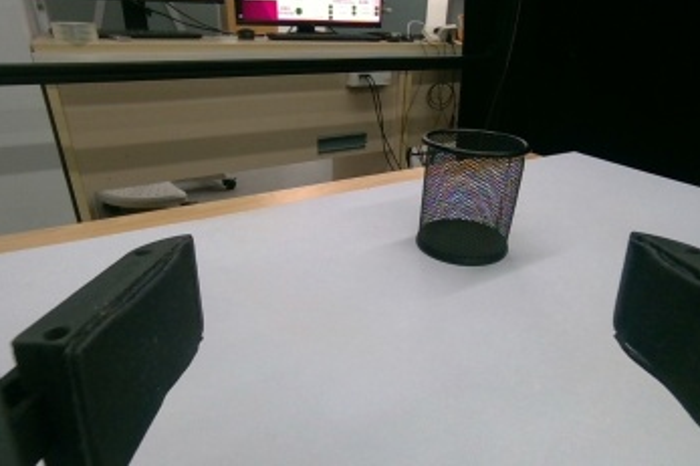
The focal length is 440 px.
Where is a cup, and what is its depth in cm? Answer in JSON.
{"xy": [477, 158], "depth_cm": 33.1}
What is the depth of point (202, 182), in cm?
227.0
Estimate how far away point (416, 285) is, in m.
0.341
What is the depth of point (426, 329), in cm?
29.1
